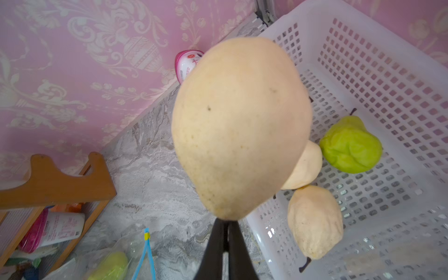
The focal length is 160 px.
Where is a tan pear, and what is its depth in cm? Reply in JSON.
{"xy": [240, 126], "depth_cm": 7.4}
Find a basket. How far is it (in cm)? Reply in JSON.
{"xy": [388, 72], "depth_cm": 21.0}
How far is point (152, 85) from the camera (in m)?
0.49
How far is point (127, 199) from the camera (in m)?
0.46
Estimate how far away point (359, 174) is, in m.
0.25
